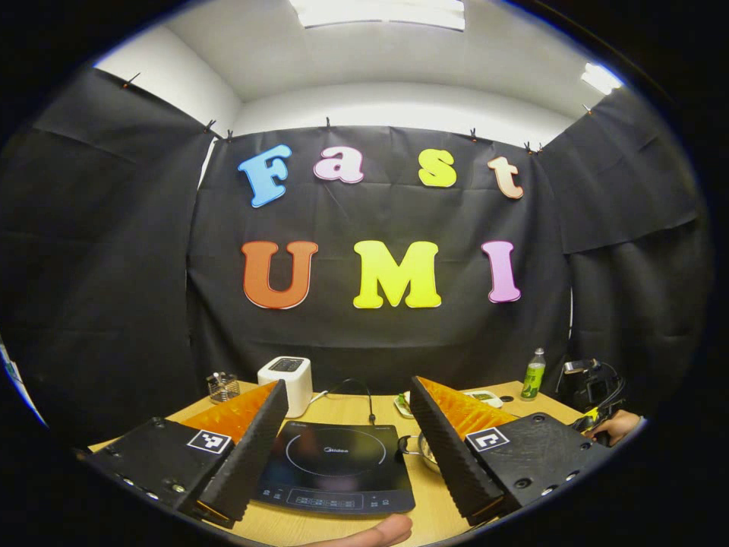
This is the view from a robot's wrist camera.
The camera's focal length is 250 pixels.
Work out how far the surface at column 348, row 306 is from the camera's viewpoint. (Unit: cm) Answer in JSON.
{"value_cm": 93.5}
Depth to the surface at column 384, row 339, please. (Unit: cm) Answer in JSON.
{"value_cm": 90.7}
Depth reading at the surface at column 269, row 158, in cm? Answer in JSON.
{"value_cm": 104.7}
Estimate depth: the surface at column 531, row 275. (Unit: cm) Answer in JSON.
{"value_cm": 94.9}
How far back from the lens is the surface at column 494, row 221, in cm? Answer in JSON.
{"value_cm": 100.5}
camera to the surface at column 363, row 213 distance pls
(Unit: cm) Answer in JSON.
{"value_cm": 101.9}
I'd like to know the distance between the surface at column 494, row 221 and the surface at column 348, row 306. (Unit: cm) Answer in JSON.
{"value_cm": 80.5}
